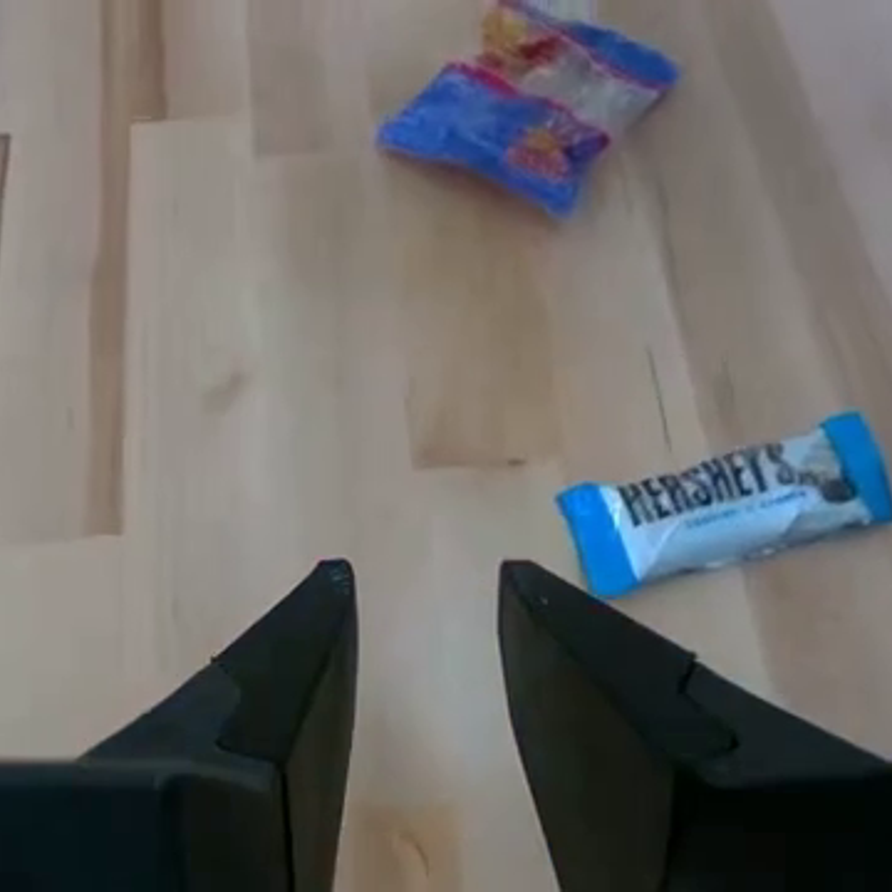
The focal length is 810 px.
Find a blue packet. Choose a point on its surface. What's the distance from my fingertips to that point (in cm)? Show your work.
Where the fingertips would meet: at (430, 593), depth ≈ 11.0 cm
Blue packet: at (791, 491), depth ≈ 22.5 cm
Forward = object depth − fingertip depth = 22.5 − 11.0 = 11.5 cm
Right of the fingertips ≈ 11.3 cm
Down from the fingertips ≈ -0.8 cm
Total distance = √(forward² + right² + down²) = √(11.5² + 11.3² + (-0.8)²) = 16.1 cm
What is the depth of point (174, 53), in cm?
30.3
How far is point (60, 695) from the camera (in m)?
0.218
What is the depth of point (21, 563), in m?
0.231
